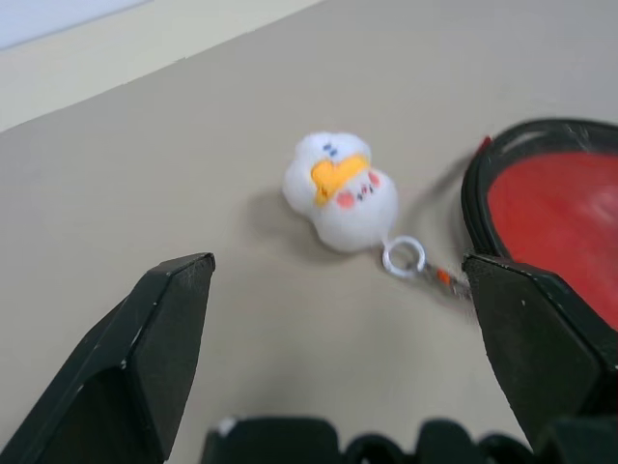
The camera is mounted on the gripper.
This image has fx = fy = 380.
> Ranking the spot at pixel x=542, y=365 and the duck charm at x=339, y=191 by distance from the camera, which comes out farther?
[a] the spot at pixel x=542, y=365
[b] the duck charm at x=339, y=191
b
